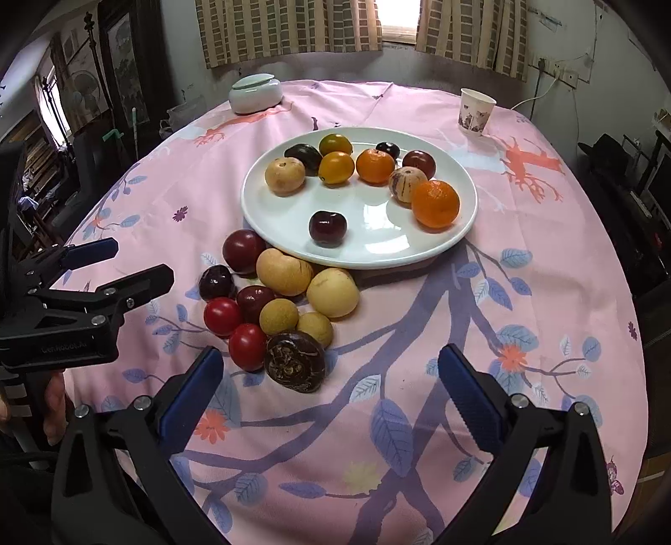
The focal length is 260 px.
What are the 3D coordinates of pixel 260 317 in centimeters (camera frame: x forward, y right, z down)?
(17.2, -5.0, 3.0)

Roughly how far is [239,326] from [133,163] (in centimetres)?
199.3

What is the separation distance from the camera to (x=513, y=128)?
1.353 feet

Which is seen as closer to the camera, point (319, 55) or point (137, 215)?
point (137, 215)

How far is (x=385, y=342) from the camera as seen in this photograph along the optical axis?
7.29 inches

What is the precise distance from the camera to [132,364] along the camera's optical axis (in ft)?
0.56

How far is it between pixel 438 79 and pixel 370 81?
31.7cm

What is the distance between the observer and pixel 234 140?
0.42 m

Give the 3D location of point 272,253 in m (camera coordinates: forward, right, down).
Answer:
(0.196, -0.046, -0.016)

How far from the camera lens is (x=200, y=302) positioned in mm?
213

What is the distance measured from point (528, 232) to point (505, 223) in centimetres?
3.2

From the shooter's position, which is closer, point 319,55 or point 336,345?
point 336,345

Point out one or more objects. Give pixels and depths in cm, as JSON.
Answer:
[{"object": "white plate", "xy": [463, 218], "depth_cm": 22.2}, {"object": "worktop", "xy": [545, 234], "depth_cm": 22.5}]

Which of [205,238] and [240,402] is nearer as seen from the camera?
[240,402]

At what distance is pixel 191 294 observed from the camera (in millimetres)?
219

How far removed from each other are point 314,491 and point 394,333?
0.419 feet

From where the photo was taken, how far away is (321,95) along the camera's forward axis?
53.0cm

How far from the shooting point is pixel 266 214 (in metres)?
0.26
